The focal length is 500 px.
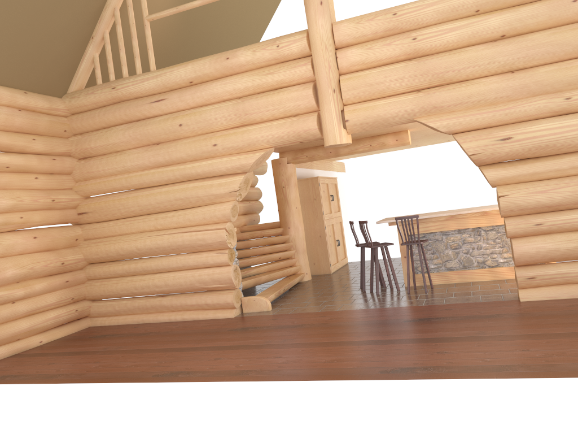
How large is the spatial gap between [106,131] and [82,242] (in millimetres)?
2184

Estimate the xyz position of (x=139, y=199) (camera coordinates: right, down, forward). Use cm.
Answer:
(-272, -31, 912)

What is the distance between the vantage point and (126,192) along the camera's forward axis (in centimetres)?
938

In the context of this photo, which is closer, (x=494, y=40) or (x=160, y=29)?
(x=494, y=40)

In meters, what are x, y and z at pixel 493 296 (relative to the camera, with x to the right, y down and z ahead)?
(3.06, 1.19, 7.48)

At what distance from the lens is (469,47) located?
23.5 feet

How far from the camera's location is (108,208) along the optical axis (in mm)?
9382

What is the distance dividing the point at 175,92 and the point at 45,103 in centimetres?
244

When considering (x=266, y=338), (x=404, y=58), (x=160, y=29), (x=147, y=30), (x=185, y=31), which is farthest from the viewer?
(x=185, y=31)

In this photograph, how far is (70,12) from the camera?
8.68 meters

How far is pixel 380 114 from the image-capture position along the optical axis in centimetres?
753

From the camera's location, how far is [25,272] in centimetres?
827

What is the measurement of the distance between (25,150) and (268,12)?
8.22m

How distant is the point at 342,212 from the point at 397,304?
8.82m

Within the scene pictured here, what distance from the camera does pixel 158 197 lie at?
8984 mm

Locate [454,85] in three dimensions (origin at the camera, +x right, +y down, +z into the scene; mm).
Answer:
(2390, -1894, 7223)

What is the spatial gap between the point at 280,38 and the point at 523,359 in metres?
5.90

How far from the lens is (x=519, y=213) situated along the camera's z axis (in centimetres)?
704

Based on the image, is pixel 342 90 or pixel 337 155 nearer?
pixel 342 90

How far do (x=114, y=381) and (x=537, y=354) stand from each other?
4553 millimetres

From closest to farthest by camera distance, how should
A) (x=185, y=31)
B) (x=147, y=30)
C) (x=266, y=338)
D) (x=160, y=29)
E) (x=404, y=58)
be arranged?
(x=266, y=338), (x=404, y=58), (x=147, y=30), (x=160, y=29), (x=185, y=31)

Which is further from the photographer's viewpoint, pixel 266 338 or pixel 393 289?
pixel 393 289

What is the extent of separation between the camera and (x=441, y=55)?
7.24 meters
